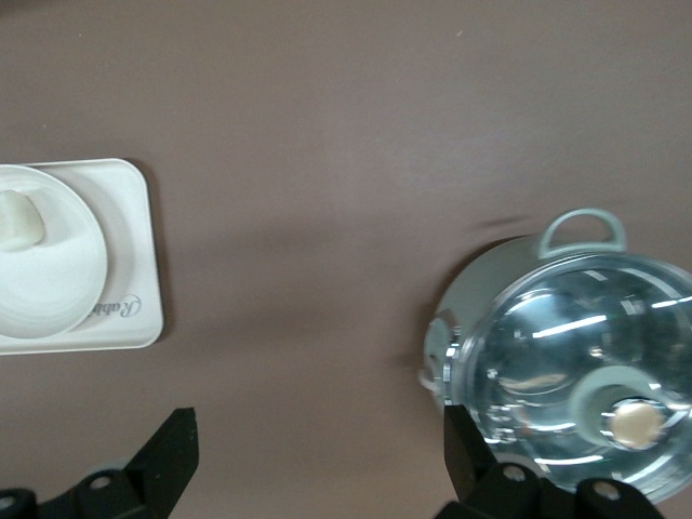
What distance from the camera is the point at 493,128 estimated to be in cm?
45.7

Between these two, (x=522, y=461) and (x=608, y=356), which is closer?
(x=522, y=461)

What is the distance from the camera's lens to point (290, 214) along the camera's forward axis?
18.76 inches

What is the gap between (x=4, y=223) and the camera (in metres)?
0.453

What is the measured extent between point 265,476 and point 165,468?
1.516 feet

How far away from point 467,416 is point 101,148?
0.495 metres

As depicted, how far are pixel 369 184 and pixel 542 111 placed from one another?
20.4 cm

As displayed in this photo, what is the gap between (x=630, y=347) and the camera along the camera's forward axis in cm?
43.2

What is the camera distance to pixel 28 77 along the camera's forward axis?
1.507 feet

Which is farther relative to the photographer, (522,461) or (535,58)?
(535,58)

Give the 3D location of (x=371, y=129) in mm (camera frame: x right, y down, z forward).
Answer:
(25, -145, 460)

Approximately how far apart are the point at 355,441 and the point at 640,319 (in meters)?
0.345

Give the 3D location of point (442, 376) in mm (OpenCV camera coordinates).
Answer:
(89, 109, 394)

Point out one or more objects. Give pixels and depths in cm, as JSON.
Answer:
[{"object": "bun", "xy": [18, 222], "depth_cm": 45.9}, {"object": "tray", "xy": [133, 261], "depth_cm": 48.5}, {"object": "plate", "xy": [65, 288], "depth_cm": 49.1}]

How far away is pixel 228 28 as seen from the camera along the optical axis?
44.7cm

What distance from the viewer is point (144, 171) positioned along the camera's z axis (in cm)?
47.2

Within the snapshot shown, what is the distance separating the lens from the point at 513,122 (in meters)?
0.455
